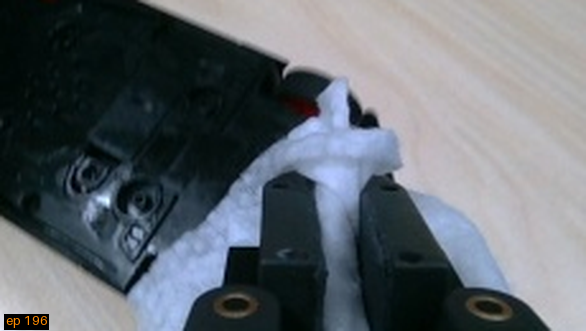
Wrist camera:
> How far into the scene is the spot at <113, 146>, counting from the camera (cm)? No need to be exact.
It's about 13cm away.
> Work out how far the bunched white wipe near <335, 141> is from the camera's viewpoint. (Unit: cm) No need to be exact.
It's about 10cm away.
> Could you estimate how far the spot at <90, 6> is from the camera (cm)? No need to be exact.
15cm, roughly.
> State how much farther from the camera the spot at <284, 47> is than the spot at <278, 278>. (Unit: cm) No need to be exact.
My estimate is 12cm.
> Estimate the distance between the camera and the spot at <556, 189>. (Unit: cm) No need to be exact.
The depth is 17cm.
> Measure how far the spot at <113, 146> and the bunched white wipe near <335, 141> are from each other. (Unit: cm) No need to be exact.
That's roughly 6cm.
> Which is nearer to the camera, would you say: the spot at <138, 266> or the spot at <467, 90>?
The spot at <138, 266>.
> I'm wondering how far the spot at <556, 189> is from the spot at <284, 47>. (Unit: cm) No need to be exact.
Best guess: 10cm.
